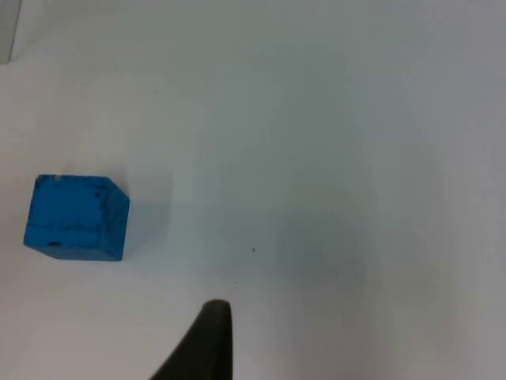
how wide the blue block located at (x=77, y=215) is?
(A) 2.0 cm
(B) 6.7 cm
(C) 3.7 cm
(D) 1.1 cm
(B)
